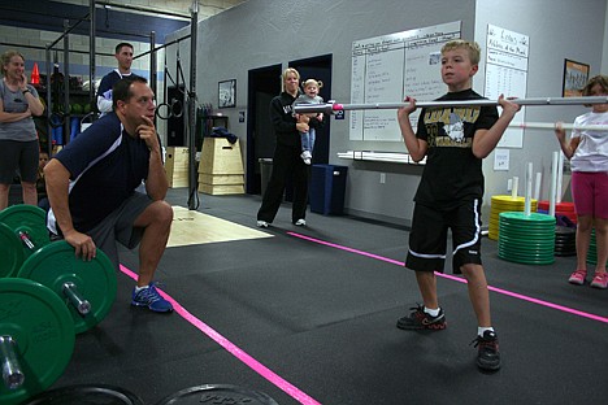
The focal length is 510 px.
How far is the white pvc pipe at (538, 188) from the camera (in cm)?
431.2
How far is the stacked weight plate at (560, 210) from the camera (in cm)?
416.4
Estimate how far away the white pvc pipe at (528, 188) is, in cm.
347.9
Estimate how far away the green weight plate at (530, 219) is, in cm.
352.3
